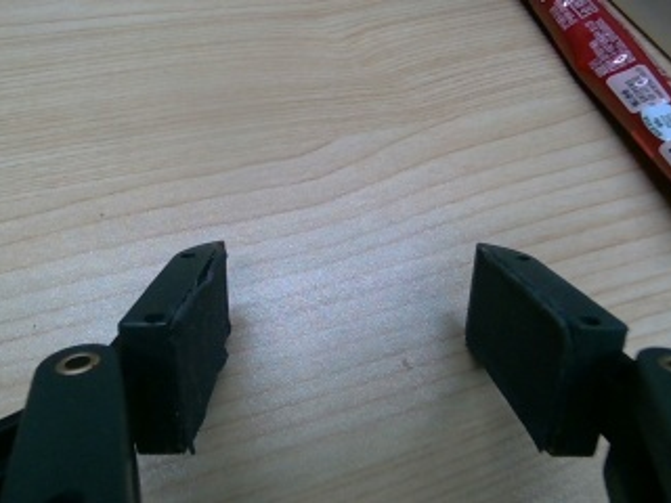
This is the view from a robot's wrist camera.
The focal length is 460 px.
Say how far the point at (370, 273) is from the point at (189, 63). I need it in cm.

9.9cm

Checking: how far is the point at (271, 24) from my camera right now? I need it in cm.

16.7cm

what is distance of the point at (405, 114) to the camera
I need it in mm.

148mm

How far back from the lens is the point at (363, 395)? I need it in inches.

4.1in

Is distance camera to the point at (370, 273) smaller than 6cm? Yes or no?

No

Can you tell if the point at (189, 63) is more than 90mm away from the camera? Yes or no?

Yes

